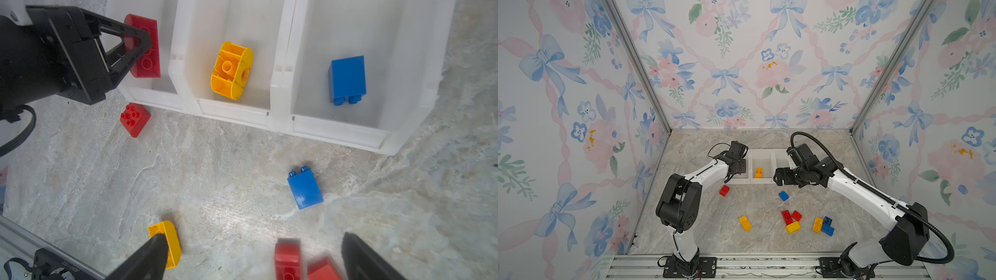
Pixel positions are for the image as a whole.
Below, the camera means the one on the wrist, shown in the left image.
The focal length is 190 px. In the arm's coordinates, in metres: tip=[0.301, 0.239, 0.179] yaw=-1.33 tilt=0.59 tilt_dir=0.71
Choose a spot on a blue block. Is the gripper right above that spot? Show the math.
Blue block: at (347, 79)
Where the gripper would land: (288, 186)
Error right in the picture ≈ 0.068 m
Error up in the picture ≈ 0.112 m
Picture right, in the arm's axes = (cos(yaw), sin(yaw)) = (cos(-1.33), sin(-1.33)) = (0.238, -0.971)
Picture up, in the arm's axes = (-sin(yaw), cos(yaw)) = (0.971, 0.238)
Move = error right · picture right + error up · picture up = 0.068 · (0.238, -0.971) + 0.112 · (0.971, 0.238) = (0.125, -0.039) m
Target = tip + move = (0.301, 0.239) + (0.125, -0.039) = (0.426, 0.200) m
Distance to move = √(0.125² + (-0.039)²) = 0.131 m
Lined up (within 0.02 m)? 0.131 ≥ 0.02, so no
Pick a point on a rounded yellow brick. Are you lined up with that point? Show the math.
Rounded yellow brick: at (231, 70)
Where the gripper would land: (288, 186)
Error right in the picture ≈ -0.063 m
Error up in the picture ≈ 0.133 m
Picture right, in the arm's axes = (cos(yaw), sin(yaw)) = (cos(-1.33), sin(-1.33)) = (0.238, -0.971)
Picture up, in the arm's axes = (-sin(yaw), cos(yaw)) = (0.971, 0.238)
Move = error right · picture right + error up · picture up = -0.063 · (0.238, -0.971) + 0.133 · (0.971, 0.238) = (0.114, 0.093) m
Target = tip + move = (0.301, 0.239) + (0.114, 0.093) = (0.415, 0.332) m
Distance to move = √(0.114² + 0.093²) = 0.147 m
Lined up (within 0.02 m)? 0.147 ≥ 0.02, so no
